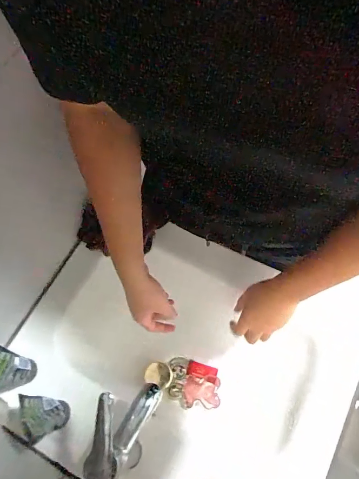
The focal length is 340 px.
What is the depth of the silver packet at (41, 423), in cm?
54.2
